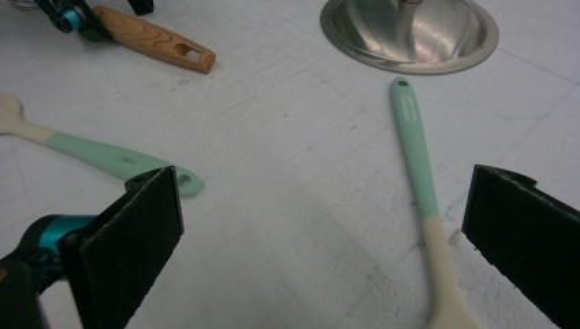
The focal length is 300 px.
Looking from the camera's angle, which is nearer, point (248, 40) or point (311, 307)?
point (311, 307)

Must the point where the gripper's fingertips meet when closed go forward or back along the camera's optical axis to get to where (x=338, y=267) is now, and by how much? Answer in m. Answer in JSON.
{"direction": "forward", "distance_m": 0.022}

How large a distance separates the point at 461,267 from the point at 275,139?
11.7cm

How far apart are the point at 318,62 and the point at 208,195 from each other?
13.3cm

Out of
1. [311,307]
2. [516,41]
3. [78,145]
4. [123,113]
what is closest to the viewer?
[311,307]

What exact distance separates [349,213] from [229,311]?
72 millimetres

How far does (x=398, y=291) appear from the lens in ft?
0.42

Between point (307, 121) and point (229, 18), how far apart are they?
0.15 m

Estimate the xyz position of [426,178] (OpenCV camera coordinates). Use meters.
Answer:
(0.071, 0.008, 0.155)

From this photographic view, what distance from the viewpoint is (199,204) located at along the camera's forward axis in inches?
6.18

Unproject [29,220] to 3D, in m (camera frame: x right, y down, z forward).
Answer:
(-0.136, 0.029, 0.154)

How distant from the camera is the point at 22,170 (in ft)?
0.57

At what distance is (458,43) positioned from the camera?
0.23 meters

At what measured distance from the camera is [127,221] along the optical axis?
2.70 inches

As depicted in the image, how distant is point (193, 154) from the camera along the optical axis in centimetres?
17.8

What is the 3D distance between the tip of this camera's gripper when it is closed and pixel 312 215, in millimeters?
43

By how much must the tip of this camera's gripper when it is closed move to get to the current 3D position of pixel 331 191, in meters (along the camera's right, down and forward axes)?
(0.013, 0.008, 0.047)

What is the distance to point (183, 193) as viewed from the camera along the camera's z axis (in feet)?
0.52

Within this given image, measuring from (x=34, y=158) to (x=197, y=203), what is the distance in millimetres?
111

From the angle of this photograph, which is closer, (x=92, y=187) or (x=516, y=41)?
(x=92, y=187)

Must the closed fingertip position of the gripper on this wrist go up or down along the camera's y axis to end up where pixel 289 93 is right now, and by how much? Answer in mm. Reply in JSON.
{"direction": "up", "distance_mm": 55}

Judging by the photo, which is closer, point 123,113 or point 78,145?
point 78,145

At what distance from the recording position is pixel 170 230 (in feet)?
0.29

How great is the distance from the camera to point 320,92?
20.7 centimetres

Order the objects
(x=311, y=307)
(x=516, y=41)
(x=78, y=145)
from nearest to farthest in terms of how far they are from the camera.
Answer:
(x=311, y=307)
(x=78, y=145)
(x=516, y=41)

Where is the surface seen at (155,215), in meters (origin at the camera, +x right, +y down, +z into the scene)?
(-0.037, 0.014, 0.081)

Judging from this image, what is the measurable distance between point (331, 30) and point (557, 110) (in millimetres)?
167
